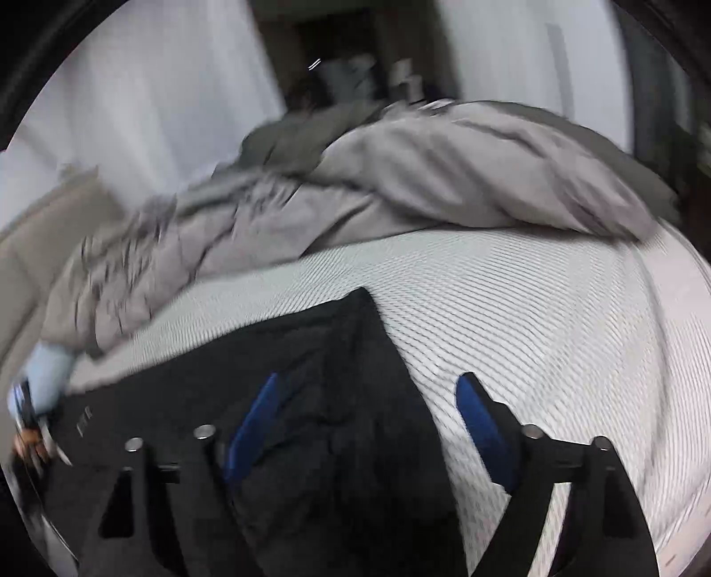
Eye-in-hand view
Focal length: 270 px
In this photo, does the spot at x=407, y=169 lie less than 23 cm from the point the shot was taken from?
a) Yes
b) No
b
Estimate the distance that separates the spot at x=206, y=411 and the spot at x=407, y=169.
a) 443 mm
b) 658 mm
a
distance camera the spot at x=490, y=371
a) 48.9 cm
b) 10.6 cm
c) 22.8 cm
c
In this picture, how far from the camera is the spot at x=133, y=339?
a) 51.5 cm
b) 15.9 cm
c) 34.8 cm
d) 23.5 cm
a
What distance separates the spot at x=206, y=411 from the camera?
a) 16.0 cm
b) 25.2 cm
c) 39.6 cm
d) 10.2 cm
b
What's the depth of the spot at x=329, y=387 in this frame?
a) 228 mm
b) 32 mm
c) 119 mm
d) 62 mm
a
